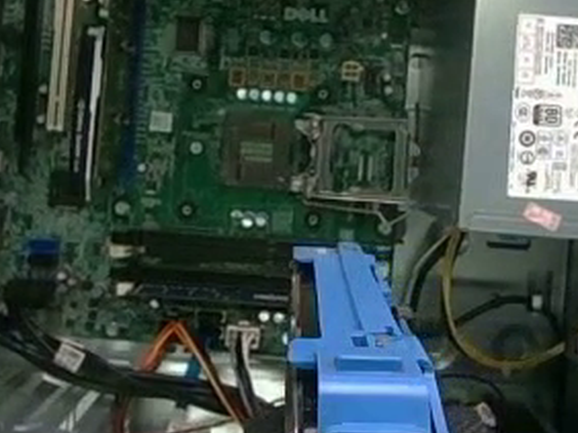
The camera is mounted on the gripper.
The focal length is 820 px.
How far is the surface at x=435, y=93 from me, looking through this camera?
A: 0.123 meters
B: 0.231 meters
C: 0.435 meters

C: 0.435 meters

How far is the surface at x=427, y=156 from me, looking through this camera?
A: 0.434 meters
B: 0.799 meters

A: 0.434 meters

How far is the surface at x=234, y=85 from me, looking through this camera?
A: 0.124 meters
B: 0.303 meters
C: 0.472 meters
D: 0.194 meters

C: 0.472 meters

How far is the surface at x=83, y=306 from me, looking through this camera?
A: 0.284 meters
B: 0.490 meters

B: 0.490 meters

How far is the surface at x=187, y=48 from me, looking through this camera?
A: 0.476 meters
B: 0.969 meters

A: 0.476 meters

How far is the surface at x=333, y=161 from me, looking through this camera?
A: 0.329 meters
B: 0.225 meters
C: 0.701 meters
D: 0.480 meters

D: 0.480 meters

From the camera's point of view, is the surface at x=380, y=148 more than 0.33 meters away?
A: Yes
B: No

A: Yes

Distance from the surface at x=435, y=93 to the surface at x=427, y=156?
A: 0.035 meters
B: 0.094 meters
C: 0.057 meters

A: 0.035 meters

